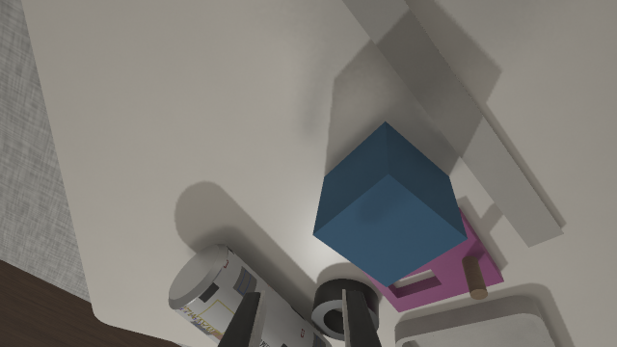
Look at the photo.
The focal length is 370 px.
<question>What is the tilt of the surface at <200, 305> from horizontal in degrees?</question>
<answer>22</answer>
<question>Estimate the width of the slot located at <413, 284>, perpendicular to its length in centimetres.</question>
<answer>1.7</answer>
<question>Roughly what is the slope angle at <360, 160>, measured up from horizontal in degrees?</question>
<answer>90</answer>
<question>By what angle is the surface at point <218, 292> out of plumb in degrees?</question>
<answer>39</answer>
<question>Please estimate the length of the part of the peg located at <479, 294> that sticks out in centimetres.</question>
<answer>2.6</answer>
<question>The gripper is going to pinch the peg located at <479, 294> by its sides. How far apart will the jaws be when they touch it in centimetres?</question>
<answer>1.0</answer>
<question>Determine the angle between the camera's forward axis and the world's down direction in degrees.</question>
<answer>35</answer>
